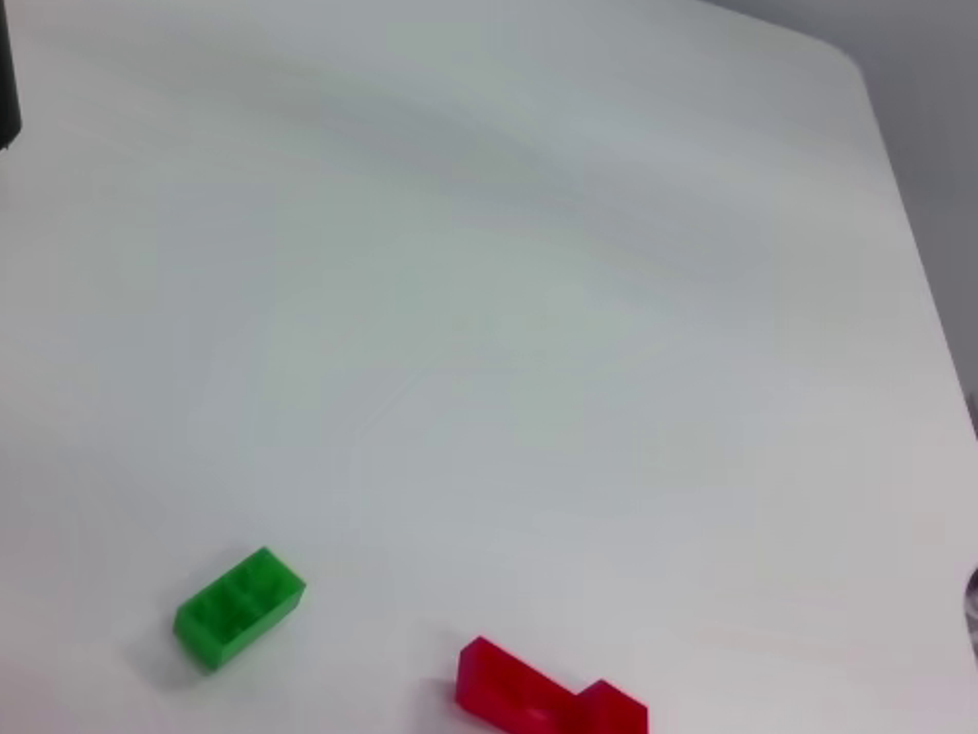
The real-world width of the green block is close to 1.8 cm.
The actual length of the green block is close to 3.3 cm.
